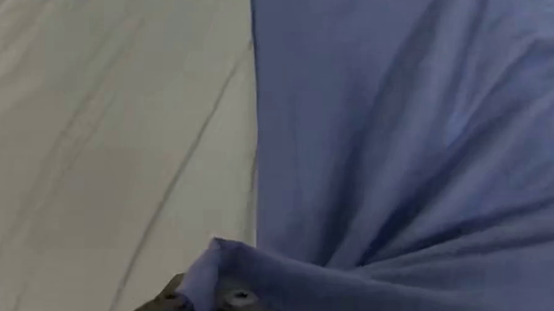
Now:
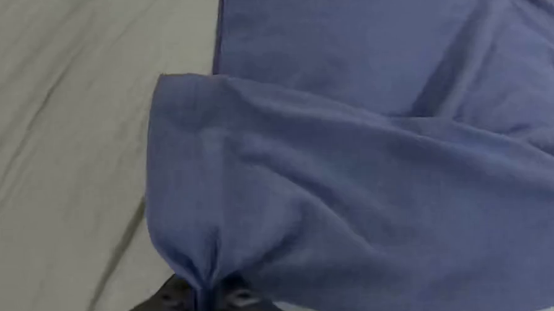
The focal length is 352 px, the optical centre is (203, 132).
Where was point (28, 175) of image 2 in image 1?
[111, 121]
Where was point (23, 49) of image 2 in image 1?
[96, 37]
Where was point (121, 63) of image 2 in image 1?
[177, 34]
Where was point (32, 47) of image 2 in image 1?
[103, 35]
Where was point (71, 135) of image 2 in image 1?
[143, 88]
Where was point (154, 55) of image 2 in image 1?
[203, 25]
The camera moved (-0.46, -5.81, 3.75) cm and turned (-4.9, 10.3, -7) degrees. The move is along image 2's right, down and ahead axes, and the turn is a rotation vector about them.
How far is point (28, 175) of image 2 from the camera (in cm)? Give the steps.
Match in image 1: (111, 121)
Lens distortion: too large to triangulate
Estimated depth: about 17.1 cm
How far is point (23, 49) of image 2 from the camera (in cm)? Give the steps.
Match in image 1: (96, 37)
Lens distortion: too large to triangulate
Estimated depth: about 21.0 cm
